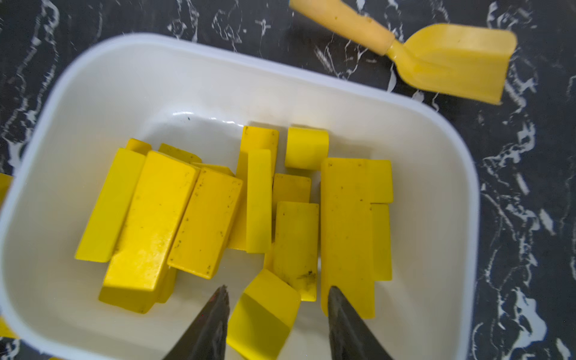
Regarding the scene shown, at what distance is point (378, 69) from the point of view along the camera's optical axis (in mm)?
194

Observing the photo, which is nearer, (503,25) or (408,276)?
(408,276)

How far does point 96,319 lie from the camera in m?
0.112

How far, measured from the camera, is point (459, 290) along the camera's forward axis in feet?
0.350

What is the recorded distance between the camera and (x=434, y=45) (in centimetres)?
18.6

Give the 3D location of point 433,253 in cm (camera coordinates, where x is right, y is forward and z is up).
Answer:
(9.6, 12.5, -4.1)

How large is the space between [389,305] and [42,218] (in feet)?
0.738

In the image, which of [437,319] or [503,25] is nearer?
[437,319]

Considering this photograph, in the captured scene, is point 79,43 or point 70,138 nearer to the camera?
point 70,138

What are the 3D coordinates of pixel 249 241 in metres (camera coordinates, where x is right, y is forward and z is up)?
(-0.018, 0.124, -0.034)

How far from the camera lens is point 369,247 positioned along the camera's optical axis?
0.126 meters

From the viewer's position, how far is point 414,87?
0.193 metres

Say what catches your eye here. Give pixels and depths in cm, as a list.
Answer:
- tub (125, 78): 12.7 cm

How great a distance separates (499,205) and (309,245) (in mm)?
183

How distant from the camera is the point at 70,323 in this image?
0.105 meters

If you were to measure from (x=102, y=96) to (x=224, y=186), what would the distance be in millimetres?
92

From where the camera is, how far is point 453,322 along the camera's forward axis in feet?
0.346

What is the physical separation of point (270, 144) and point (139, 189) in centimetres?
9.2
